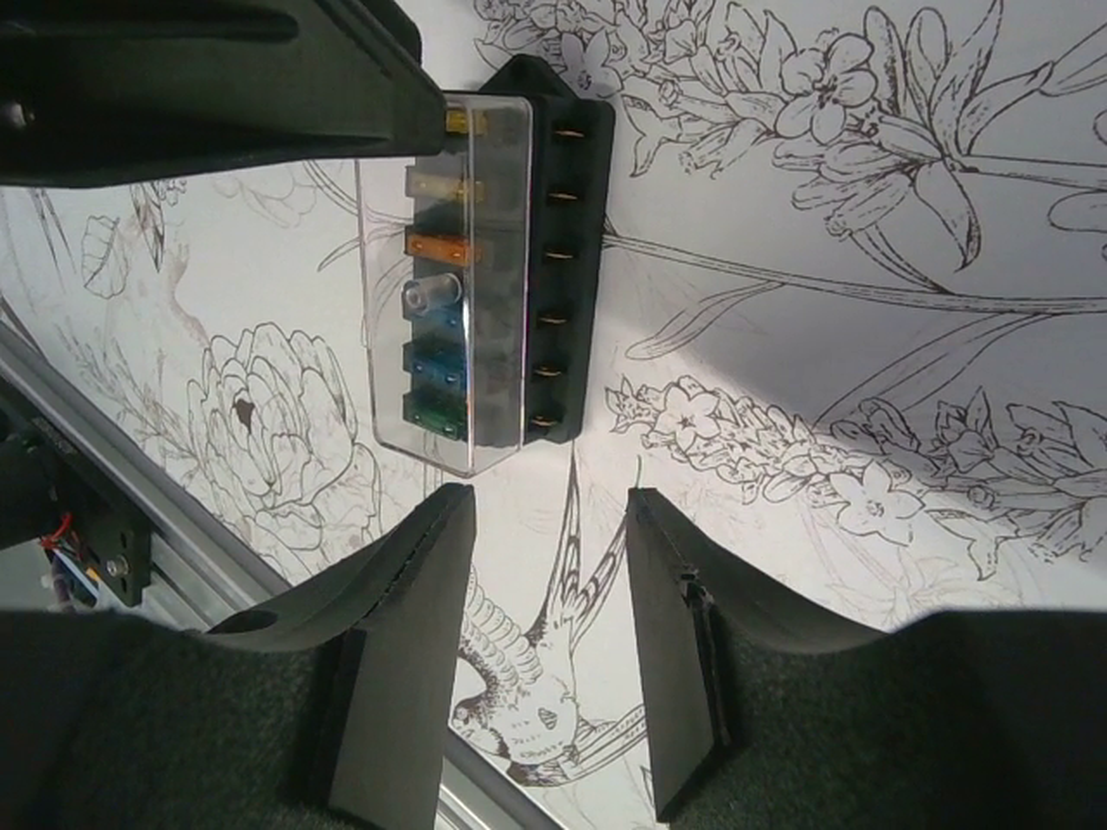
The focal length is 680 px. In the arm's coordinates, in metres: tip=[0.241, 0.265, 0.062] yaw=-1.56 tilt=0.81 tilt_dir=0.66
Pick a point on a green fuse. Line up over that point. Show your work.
Green fuse: at (440, 415)
Spot straight below the gripper: (645, 438)
Gap right in the image ≈ -0.045 m
Gap up in the image ≈ 0.008 m
Image right, in the arm's axes = (cos(yaw), sin(yaw)) = (cos(-1.56), sin(-1.56)) = (0.011, -1.000)
Image up, in the arm's axes = (-sin(yaw), cos(yaw)) = (1.000, 0.011)
Move = gap right × image right + gap up × image up = -0.045 × (0.011, -1.000) + 0.008 × (1.000, 0.011) = (0.008, 0.045) m
New position = tip + move = (0.241, 0.265) + (0.008, 0.045) = (0.249, 0.310) m
Length of the move = √(0.008² + 0.045²) = 0.046 m
Lined up before moving (within 0.02 m)? 0.046 ≥ 0.02, so no
